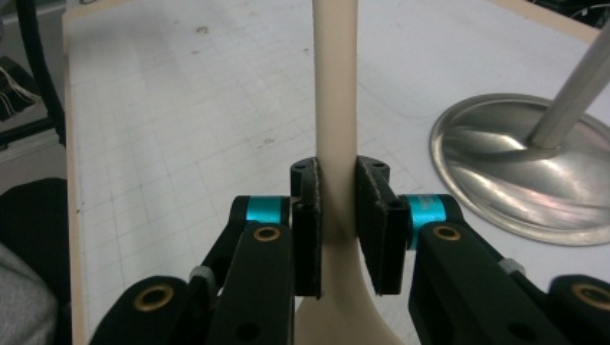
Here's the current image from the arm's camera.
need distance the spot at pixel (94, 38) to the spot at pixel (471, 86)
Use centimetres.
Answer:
Around 48.1 centimetres.
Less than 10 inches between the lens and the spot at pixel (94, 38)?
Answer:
No.
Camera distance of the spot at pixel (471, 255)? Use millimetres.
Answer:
60 millimetres from the camera.
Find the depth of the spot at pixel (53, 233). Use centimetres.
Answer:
The depth is 34.8 centimetres.
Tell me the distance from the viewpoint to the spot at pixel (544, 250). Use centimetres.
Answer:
It's about 19.1 centimetres away.
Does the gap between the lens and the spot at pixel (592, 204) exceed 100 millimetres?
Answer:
Yes.
